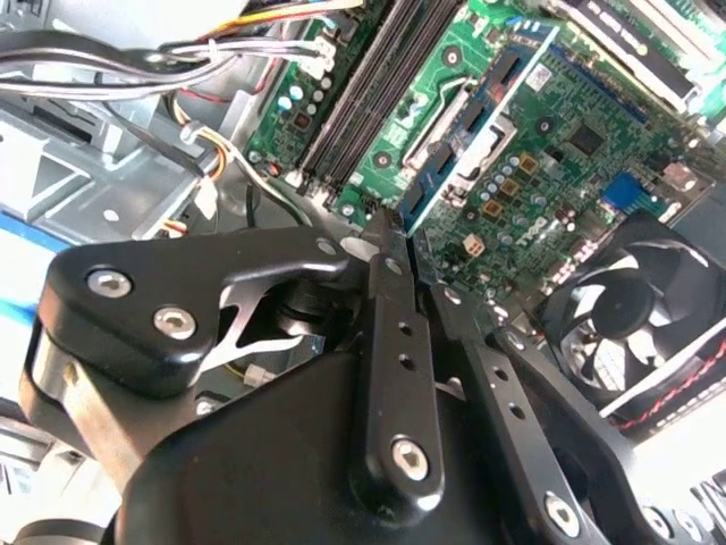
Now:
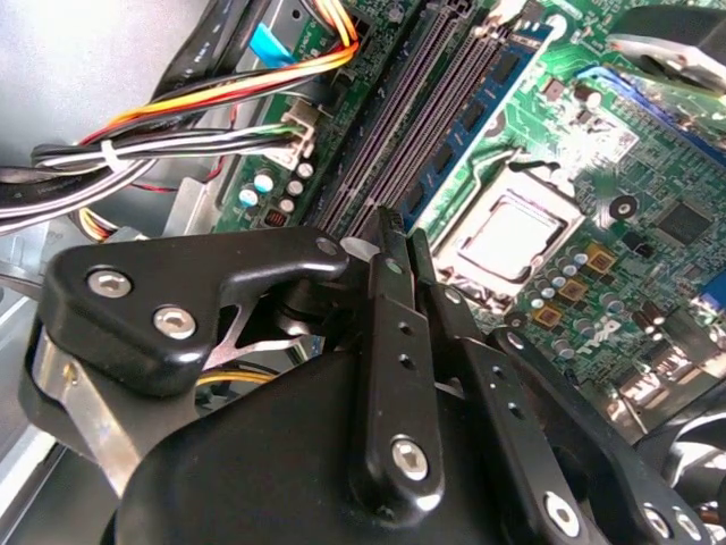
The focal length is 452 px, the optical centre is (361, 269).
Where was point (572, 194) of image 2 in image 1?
[507, 113]
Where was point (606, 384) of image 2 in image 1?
[538, 273]
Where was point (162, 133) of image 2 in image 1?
[245, 36]
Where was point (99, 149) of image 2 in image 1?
[207, 43]
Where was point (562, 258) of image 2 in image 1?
[502, 163]
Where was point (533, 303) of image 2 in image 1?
[482, 196]
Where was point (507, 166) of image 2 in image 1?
[463, 90]
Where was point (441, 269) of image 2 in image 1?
[417, 169]
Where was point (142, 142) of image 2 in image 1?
[233, 41]
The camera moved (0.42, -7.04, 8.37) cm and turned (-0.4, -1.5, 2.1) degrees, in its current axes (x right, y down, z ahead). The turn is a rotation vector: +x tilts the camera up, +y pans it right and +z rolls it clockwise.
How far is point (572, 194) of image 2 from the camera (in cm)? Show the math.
Match in image 1: (507, 113)
Lens distortion: small
Corrected for the turn = (507, 113) rotated by (0.4, 1.5, -2.1) degrees = (515, 103)
Shift in y = 103 − 194 = -91 px
Pixels from centre = 103 − 269 = -166 px
Depth = (focal length × move down − pixels from centre × move ahead) ÷ shift = (452 × (-7.04) − (-166) × 8.37) ÷ (-91) = (-3182.08 − (-1389.42)) ÷ (-91) = -1792.66 ÷ (-91) = 19.7 cm
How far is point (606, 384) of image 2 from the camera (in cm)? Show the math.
Match in image 1: (538, 273)
Lens distortion: small
Corrected for the turn = (538, 273) rotated by (0.4, 1.5, -2.1) degrees = (552, 263)
Shift in y = 263 − 384 = -121 px
Pixels from centre = 263 − 269 = -6 px
Depth = (focal length × move down − pixels from centre × move ahead) ÷ shift = (452 × (-7.04) − (-6) × 8.37) ÷ (-121) = (-3182.08 − (-50.22)) ÷ (-121) = -3131.86 ÷ (-121) = 25.9 cm
